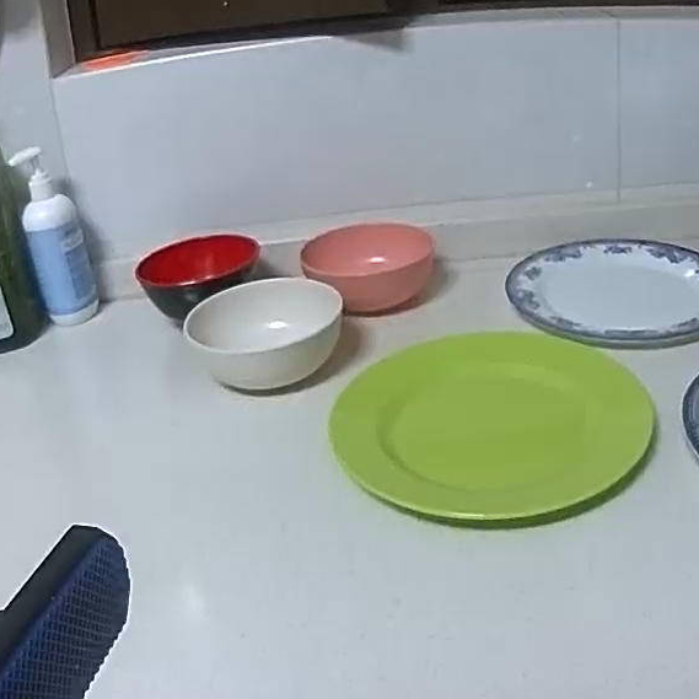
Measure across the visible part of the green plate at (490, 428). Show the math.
Physical span ~ 21.3 cm
Edge pixels: (329, 428), (652, 428)
Apparent span = 652 - 329 = 323 px
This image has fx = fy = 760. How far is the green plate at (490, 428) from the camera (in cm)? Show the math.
Depth = focal length * physical span / apparent span = 760 * 21.3 / 323 = 50.1 cm
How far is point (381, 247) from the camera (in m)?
0.74
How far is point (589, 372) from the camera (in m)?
0.54
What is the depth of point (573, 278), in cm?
72.5
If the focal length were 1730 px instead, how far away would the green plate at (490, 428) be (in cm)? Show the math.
Depth = focal length * physical span / apparent span = 1730 * 21.3 / 323 = 114.1 cm
